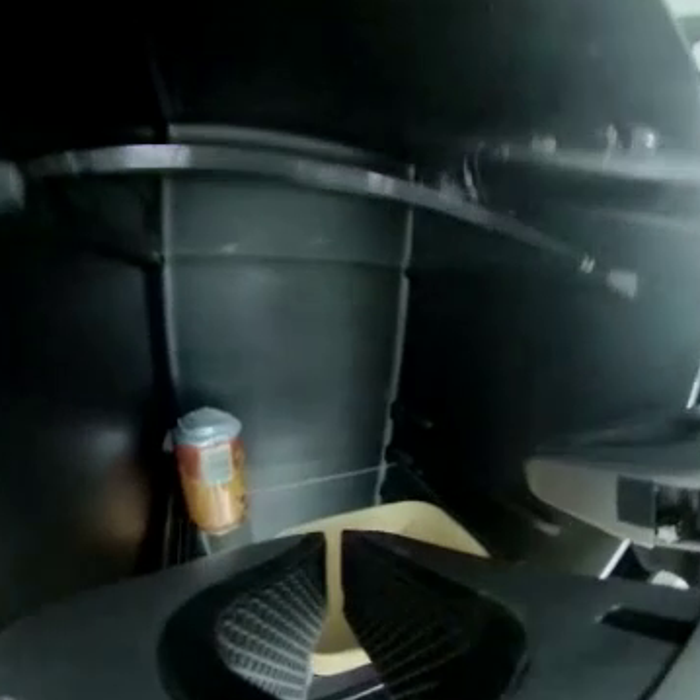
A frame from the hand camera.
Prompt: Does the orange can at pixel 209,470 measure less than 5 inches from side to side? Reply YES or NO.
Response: YES.

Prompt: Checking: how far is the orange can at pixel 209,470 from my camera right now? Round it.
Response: Approx. 10 inches.

